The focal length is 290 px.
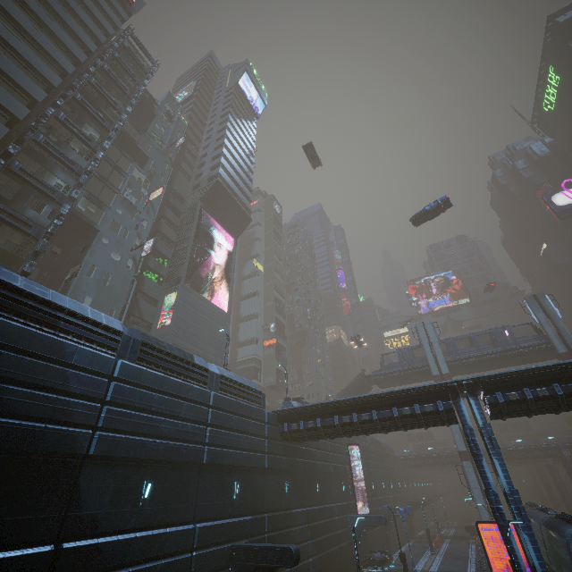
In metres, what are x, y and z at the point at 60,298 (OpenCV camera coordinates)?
(-9.30, 0.50, 11.78)

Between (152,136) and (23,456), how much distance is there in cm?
4160

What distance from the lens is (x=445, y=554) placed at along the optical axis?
3544cm

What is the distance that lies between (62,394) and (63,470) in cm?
246

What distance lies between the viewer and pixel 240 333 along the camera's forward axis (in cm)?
6322

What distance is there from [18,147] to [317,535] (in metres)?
37.1

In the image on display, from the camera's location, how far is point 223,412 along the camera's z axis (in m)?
17.1

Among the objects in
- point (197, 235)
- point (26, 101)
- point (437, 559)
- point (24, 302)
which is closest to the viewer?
point (24, 302)

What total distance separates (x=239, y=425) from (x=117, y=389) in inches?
337

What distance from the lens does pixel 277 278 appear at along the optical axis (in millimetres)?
74250

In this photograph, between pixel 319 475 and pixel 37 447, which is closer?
pixel 37 447

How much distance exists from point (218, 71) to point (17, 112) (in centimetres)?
6808

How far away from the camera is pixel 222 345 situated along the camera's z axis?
3644cm

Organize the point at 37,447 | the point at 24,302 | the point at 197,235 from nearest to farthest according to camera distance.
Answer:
the point at 37,447, the point at 24,302, the point at 197,235

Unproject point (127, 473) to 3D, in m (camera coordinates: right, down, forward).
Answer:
(-6.31, 7.45, 11.38)

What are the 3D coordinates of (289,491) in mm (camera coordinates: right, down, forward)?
(225, 14781, 20609)

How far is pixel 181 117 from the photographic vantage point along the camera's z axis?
47.6 meters

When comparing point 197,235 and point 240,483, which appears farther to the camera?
point 197,235

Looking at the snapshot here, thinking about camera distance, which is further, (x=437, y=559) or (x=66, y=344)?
(x=437, y=559)

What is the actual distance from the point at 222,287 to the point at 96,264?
2176cm

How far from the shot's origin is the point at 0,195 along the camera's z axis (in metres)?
21.3

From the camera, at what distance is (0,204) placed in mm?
19500

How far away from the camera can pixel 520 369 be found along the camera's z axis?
15883 millimetres
